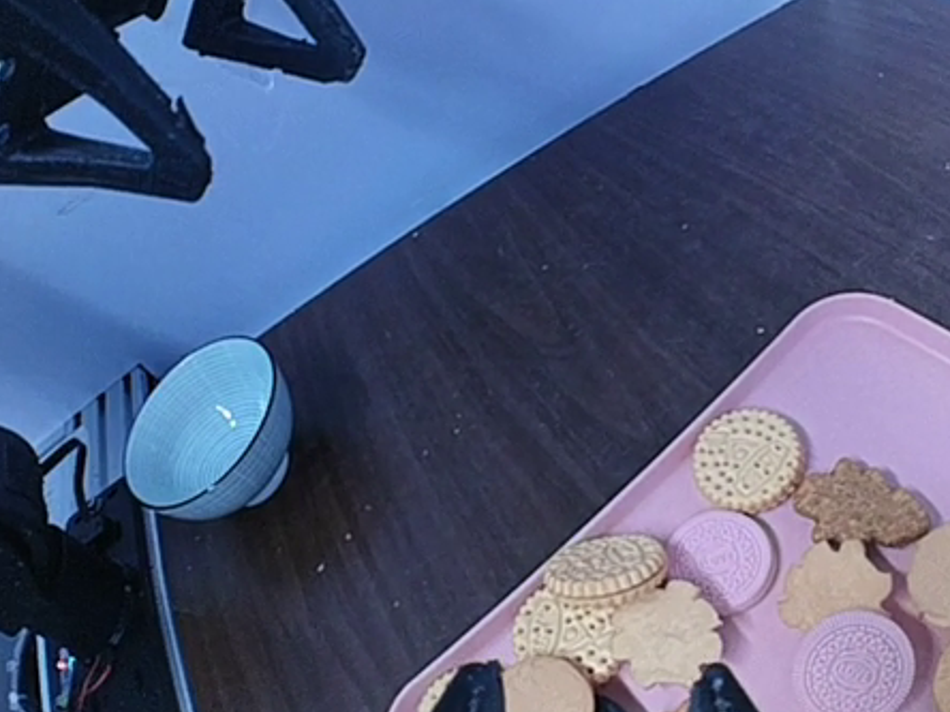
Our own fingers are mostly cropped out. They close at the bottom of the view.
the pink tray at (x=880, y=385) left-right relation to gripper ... right
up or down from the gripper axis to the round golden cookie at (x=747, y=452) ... down
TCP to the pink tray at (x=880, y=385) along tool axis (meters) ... 0.21
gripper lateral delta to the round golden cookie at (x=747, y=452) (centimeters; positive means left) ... -7
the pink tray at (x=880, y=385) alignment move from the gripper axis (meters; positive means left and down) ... (-0.13, 0.07)
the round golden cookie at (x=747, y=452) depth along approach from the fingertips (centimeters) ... 19
